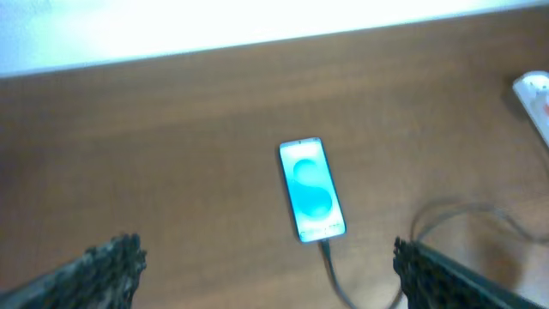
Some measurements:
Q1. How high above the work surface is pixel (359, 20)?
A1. 24 millimetres

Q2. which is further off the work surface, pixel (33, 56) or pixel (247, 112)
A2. Pixel (33, 56)

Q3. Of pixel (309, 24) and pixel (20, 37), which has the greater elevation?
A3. Pixel (20, 37)

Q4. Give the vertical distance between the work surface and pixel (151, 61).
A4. 0 millimetres

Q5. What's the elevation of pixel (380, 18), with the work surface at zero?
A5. 22 millimetres

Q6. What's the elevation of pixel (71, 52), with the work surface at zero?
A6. 37 millimetres

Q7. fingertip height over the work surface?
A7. 340 millimetres

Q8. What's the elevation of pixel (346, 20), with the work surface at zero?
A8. 27 millimetres

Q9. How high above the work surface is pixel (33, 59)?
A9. 33 millimetres

